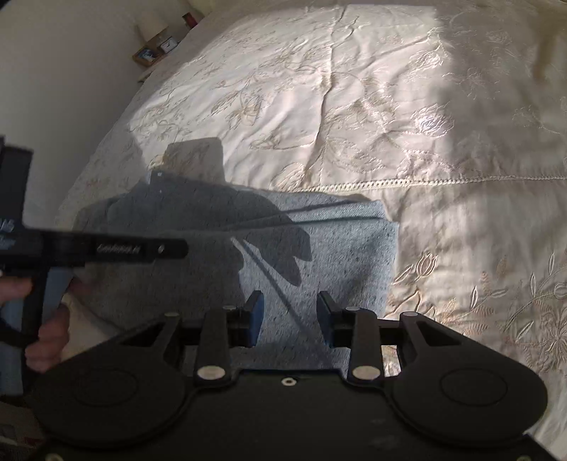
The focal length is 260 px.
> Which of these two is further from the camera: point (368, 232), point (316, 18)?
Point (316, 18)
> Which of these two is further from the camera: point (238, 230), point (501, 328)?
Point (238, 230)
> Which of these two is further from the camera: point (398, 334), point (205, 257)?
Point (205, 257)
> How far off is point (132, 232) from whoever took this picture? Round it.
0.34 m
